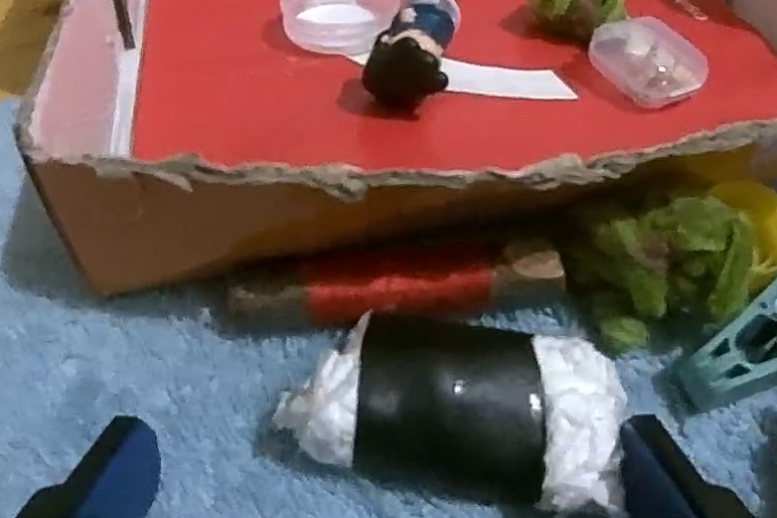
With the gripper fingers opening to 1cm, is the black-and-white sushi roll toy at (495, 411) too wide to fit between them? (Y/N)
Y
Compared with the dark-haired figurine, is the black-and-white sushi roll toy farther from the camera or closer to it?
closer
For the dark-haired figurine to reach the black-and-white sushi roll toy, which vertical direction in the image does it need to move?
down
